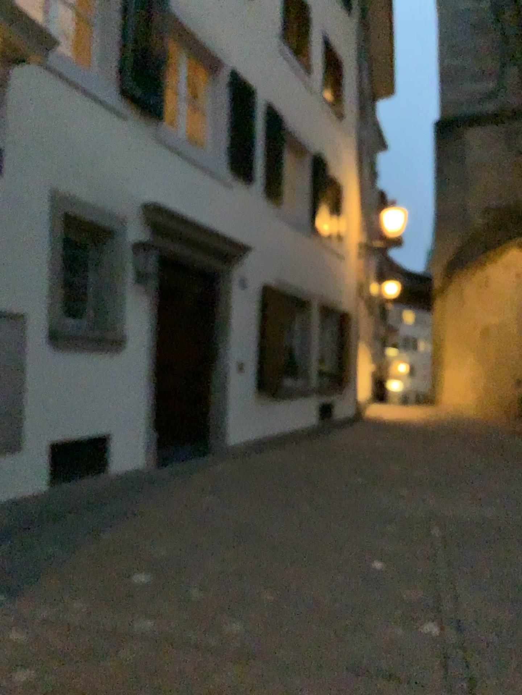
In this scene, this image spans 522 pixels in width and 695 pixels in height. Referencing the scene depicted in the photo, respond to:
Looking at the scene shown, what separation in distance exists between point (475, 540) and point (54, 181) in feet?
14.0

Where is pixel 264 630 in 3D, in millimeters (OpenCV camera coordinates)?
(19, 1443, 2947)

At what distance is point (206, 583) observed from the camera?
11.4 ft

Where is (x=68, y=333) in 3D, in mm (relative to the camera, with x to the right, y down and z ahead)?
(-1575, -49, 4867)

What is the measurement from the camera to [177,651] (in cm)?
270

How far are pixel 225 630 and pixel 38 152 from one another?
142 inches

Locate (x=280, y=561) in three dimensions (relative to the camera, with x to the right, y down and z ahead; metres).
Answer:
(0.13, 1.46, 3.90)

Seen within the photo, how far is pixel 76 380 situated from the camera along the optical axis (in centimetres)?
496

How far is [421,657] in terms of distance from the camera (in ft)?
9.08

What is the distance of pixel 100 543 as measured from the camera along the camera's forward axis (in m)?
4.05

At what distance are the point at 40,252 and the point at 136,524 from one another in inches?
86.5

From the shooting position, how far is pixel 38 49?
10.2 feet

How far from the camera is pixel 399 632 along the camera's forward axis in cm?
300

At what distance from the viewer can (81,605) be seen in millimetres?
3115

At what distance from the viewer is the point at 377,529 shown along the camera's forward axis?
4.73 metres
